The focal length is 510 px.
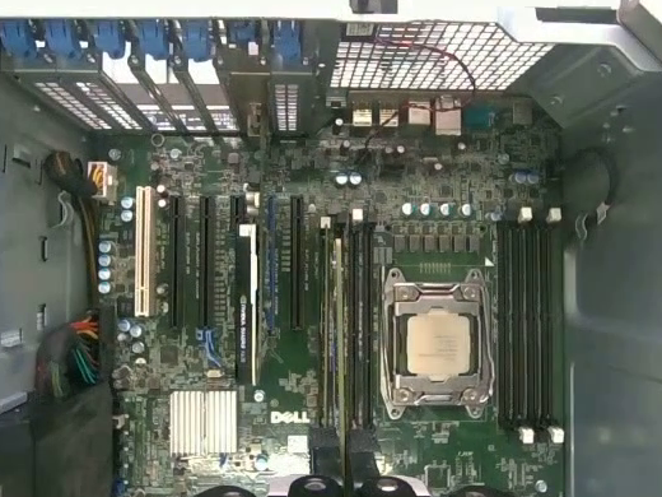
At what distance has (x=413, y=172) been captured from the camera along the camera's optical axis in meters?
0.36

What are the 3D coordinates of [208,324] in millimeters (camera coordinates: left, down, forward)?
(83, 51, 337)

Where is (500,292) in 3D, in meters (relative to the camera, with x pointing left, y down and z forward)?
(-0.118, 0.031, 0.355)

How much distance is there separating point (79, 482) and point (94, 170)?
0.603 ft

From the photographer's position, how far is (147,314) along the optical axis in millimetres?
323

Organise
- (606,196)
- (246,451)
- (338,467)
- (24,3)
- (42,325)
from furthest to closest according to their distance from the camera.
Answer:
(246,451)
(606,196)
(42,325)
(24,3)
(338,467)

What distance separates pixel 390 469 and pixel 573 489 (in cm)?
12.7

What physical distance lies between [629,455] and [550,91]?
0.704 ft

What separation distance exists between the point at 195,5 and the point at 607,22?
0.590 feet

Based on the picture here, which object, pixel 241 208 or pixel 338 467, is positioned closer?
pixel 338 467

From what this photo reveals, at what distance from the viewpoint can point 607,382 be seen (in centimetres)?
31.3

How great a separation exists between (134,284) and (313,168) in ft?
0.47

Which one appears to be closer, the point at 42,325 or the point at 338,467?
the point at 338,467

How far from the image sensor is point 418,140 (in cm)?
35.8

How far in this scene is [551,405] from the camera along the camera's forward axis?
35.2 cm

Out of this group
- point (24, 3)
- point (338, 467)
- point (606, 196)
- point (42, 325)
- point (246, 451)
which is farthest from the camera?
point (246, 451)

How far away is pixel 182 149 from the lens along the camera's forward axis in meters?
0.35

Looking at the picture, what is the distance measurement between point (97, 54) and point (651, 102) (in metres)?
0.28

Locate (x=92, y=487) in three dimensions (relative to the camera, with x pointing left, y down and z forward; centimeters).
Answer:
(13.6, 13.6, 27.7)

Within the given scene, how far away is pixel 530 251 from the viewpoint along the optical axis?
35.7cm

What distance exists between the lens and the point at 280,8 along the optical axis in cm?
20.1

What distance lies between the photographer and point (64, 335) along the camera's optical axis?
0.904 ft

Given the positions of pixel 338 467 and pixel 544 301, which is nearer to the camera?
pixel 338 467
